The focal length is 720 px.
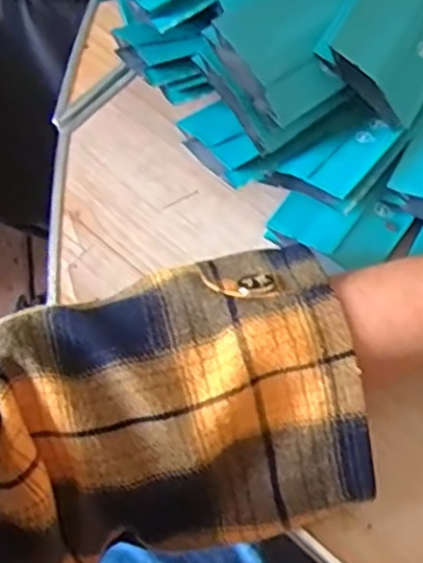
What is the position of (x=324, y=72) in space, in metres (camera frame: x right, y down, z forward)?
(0.050, -0.093, 0.314)

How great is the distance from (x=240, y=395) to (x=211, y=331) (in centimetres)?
2.5

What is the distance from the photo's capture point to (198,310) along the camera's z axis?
10.43 inches

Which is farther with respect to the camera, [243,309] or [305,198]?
[305,198]

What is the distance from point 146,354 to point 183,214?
0.369ft

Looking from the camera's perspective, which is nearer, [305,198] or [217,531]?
[217,531]

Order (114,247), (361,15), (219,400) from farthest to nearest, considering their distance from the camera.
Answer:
(114,247) → (361,15) → (219,400)

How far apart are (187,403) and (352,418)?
5.8 centimetres

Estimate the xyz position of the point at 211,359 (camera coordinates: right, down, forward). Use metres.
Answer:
(0.000, 0.028, 0.256)

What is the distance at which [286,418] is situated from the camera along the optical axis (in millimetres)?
261

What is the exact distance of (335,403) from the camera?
0.838 feet

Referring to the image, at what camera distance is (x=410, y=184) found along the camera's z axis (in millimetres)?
320

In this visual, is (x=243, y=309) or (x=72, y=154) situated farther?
(x=72, y=154)

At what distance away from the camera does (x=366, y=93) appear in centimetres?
31.9

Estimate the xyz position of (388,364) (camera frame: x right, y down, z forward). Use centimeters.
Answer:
(6.4, 3.0, 25.8)

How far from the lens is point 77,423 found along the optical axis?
9.89 inches

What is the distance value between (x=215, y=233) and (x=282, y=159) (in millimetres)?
50

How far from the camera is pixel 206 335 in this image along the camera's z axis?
26.0 cm

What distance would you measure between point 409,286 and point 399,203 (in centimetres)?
8.6

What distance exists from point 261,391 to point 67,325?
0.250ft

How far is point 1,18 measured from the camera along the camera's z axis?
0.909 metres

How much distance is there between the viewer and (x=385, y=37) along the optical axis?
31.5 centimetres

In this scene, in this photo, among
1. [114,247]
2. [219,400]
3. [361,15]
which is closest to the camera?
[219,400]
